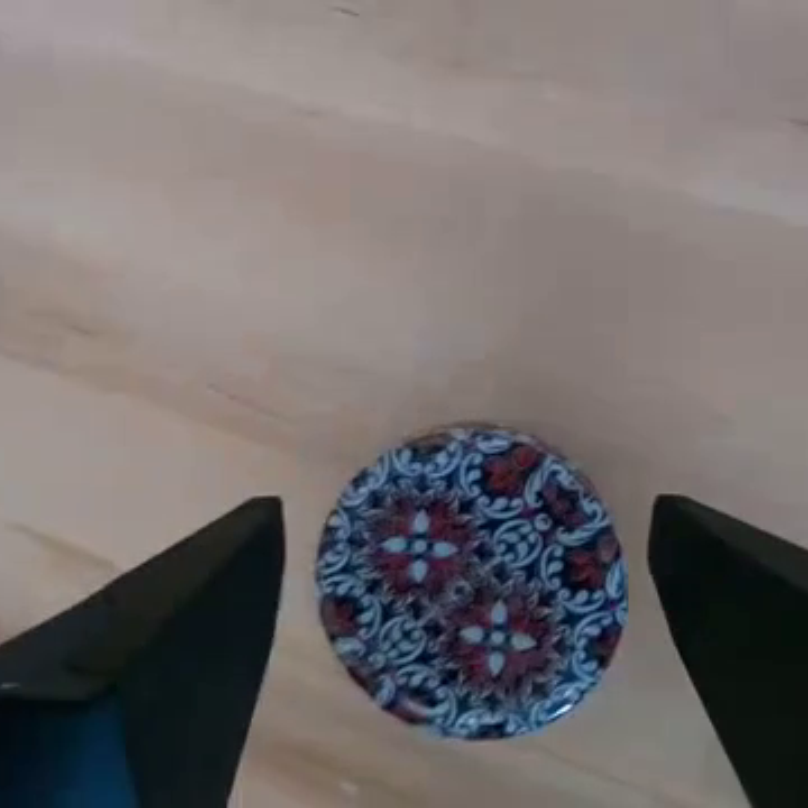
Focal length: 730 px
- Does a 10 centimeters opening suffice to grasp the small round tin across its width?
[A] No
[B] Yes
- [B] Yes
